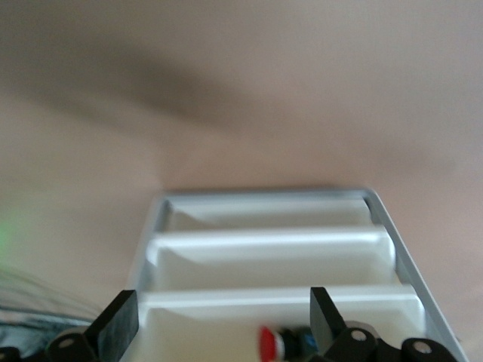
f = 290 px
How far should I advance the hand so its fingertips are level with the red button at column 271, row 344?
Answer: 10.9 cm.
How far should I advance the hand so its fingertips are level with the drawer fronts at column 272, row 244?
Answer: 15.9 cm.
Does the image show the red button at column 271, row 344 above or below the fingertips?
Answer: Below.
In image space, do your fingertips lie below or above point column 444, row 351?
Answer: Above.
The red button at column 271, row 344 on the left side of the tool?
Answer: No.
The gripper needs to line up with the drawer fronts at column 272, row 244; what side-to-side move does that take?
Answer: Right by 4.1 cm.
